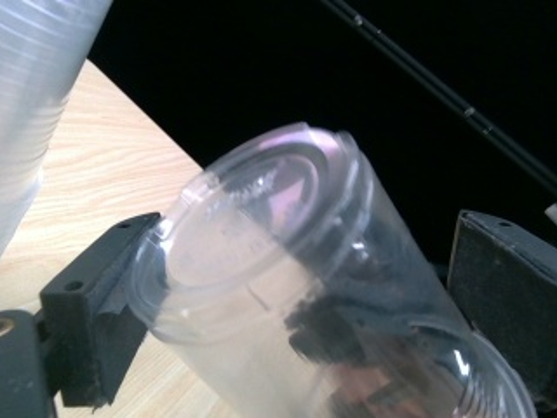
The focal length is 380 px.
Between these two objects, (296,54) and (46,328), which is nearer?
(46,328)

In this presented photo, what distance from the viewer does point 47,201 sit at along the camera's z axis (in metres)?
0.293

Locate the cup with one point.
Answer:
(312, 277)

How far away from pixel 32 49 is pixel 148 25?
123.2cm

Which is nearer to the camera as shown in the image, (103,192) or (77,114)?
(103,192)

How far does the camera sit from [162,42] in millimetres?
1184

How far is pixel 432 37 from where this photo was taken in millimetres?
1023

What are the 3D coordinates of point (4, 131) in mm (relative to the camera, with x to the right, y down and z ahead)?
(-95, -27, 128)

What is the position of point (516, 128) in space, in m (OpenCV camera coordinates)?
(0.645, -0.220, 1.031)

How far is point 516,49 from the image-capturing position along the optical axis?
0.975 m

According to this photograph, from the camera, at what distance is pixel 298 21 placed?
3.559 ft

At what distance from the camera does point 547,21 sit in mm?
937

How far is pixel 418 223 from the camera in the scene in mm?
1169

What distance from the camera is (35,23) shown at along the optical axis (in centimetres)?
11.5

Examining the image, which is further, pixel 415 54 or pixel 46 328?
pixel 415 54

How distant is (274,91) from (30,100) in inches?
42.26

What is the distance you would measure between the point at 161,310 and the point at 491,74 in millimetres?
1169

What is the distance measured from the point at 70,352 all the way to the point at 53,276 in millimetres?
207
